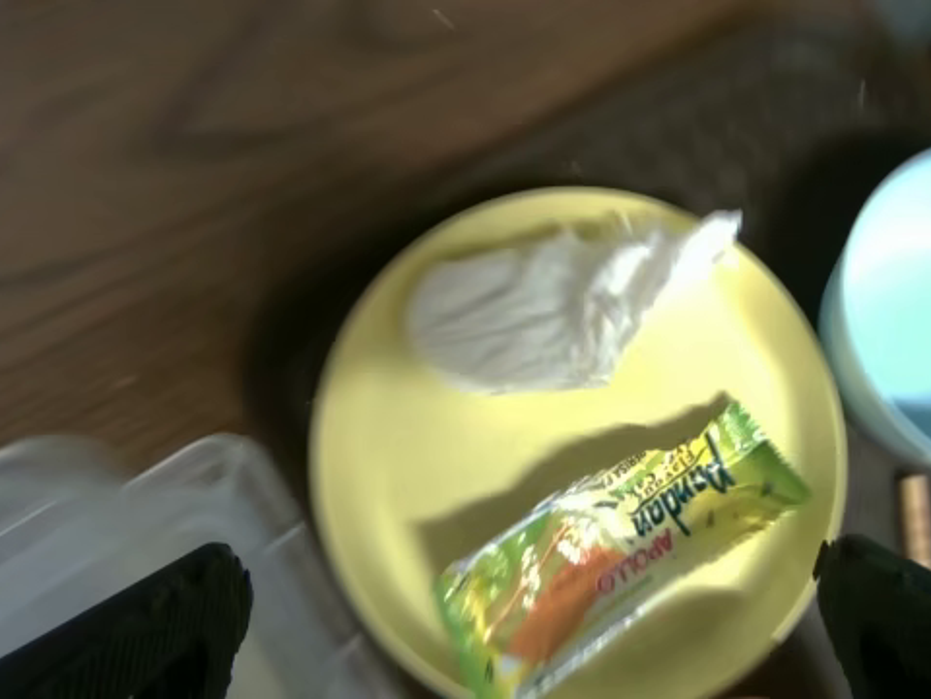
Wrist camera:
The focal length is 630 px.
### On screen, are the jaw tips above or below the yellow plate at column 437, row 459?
Below.

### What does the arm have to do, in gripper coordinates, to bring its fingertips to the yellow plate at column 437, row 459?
Left: 3.2 cm; down: 6.7 cm; forward: 12.1 cm.

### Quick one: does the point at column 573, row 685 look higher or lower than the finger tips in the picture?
Lower.

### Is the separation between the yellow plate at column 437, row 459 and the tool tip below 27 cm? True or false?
True.

